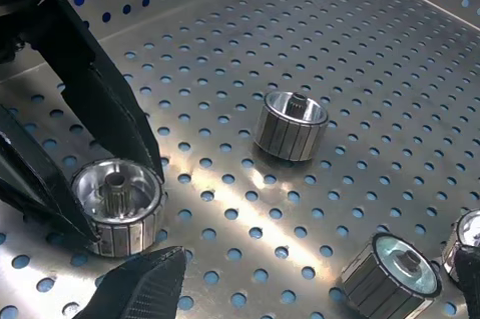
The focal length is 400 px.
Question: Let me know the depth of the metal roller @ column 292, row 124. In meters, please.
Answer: 0.208 meters.

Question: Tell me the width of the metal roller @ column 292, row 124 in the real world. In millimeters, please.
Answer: 35 millimeters.

